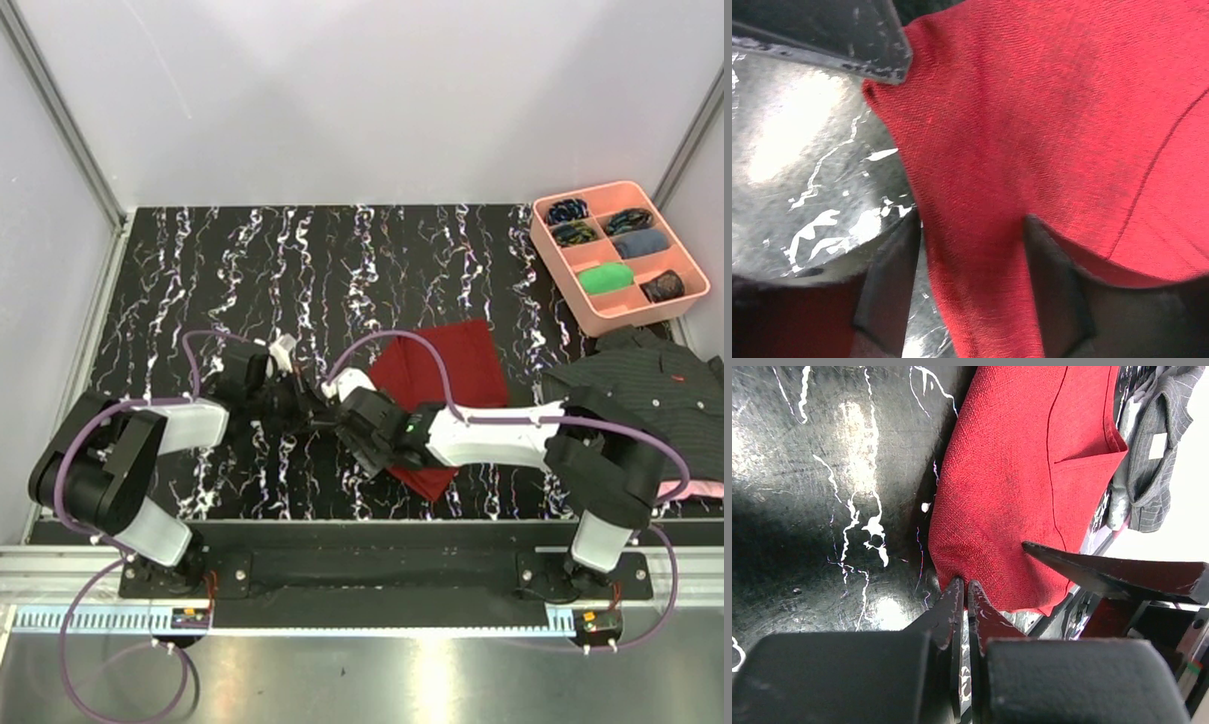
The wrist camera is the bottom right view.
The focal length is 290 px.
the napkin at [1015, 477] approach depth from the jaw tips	80 millimeters.
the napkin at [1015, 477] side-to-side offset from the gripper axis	Right: 31 millimeters.
